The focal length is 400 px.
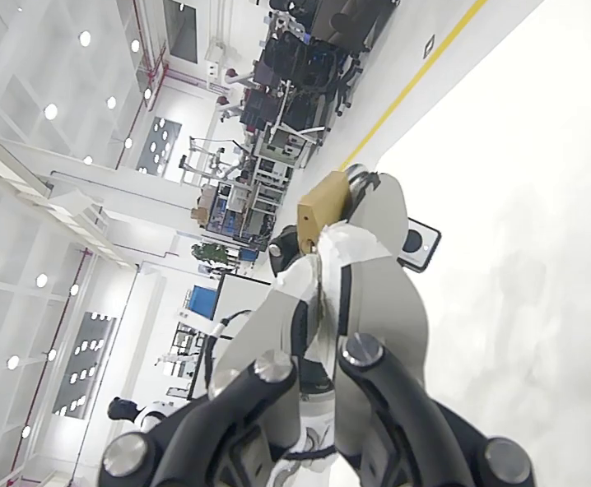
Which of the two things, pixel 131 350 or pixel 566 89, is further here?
pixel 131 350

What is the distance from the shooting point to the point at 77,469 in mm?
5628

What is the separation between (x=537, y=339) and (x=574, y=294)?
45 mm

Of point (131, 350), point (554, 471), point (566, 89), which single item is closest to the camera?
point (554, 471)

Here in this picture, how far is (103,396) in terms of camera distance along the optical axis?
583.7 cm

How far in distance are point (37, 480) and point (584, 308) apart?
7346 millimetres

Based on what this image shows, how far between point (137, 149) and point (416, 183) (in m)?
6.370

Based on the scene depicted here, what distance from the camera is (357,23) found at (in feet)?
12.878

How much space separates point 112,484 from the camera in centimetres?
6.8

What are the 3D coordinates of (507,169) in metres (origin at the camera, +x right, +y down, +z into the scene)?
(0.210, -0.070, 0.384)

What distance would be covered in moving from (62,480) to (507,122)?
23.697 feet

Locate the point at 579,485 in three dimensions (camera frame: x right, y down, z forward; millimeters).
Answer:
(179, 152, 231)

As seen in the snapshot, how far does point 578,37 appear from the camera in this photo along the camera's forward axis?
334 mm

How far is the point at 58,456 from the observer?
559.0 cm

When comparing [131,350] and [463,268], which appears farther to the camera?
[131,350]

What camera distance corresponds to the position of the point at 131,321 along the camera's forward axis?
603.7 centimetres

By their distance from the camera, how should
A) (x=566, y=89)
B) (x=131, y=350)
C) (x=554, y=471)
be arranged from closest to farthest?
1. (x=554, y=471)
2. (x=566, y=89)
3. (x=131, y=350)

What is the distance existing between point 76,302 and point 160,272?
129.6 cm

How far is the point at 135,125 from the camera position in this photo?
6.255 meters

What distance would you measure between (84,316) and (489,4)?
20.123ft

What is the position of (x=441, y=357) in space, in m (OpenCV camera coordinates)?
(0.159, 0.122, 0.412)

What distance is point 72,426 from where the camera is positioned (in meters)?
5.687
